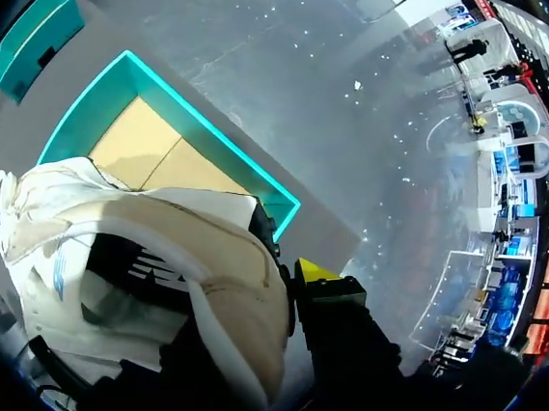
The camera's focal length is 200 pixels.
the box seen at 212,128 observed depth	24.5 cm.
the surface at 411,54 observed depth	67.3 cm.
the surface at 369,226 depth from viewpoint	53.9 cm.
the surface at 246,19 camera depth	37.9 cm.
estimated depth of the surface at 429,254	71.1 cm.
